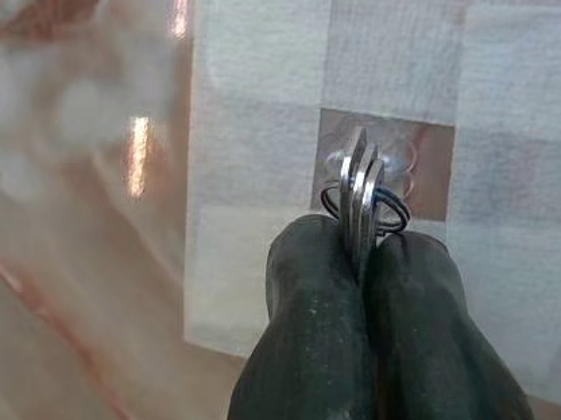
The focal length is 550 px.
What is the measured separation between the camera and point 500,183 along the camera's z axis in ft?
0.380

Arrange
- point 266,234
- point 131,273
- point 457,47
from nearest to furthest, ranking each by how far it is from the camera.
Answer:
point 457,47 → point 266,234 → point 131,273

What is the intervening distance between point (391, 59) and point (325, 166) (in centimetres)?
2.9

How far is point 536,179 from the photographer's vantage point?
11.3 centimetres

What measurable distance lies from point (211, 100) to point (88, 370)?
98 mm

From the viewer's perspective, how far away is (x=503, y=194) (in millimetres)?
116

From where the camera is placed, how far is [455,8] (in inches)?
4.42

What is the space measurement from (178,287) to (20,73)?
0.075 meters

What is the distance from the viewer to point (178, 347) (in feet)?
0.525

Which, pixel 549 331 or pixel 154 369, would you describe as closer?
pixel 549 331

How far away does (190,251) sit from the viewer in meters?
0.151

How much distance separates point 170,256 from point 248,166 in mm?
36

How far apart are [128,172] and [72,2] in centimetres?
4.7

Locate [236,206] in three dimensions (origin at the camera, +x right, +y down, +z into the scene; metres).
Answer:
(-0.011, -0.001, 0.142)

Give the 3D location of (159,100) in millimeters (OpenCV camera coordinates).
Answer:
(-31, -28, 144)

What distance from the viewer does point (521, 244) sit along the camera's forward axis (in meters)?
0.117

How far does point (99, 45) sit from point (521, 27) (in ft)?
0.343

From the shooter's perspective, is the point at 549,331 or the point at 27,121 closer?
the point at 549,331

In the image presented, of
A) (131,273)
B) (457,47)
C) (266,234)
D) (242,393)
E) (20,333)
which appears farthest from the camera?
(20,333)

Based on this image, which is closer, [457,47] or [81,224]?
[457,47]

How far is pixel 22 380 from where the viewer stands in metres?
0.189

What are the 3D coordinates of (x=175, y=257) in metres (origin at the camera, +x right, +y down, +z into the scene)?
(-0.029, 0.013, 0.153)

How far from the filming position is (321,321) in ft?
0.224
